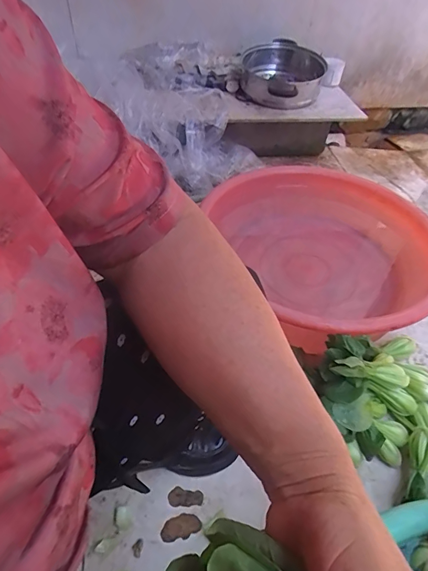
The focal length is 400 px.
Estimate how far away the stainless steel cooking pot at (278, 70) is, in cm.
127.3
